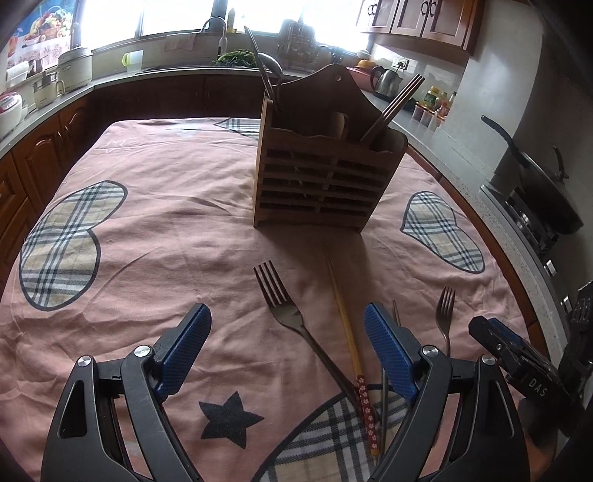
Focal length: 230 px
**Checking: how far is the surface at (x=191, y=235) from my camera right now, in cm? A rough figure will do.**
23

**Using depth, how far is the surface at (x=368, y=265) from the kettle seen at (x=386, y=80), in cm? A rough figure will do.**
143

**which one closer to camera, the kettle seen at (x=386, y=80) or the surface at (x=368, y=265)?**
surface at (x=368, y=265)

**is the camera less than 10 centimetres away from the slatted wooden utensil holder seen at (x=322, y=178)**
No.

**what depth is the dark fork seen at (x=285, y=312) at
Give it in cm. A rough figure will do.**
20

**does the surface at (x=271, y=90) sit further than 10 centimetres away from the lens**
Yes.

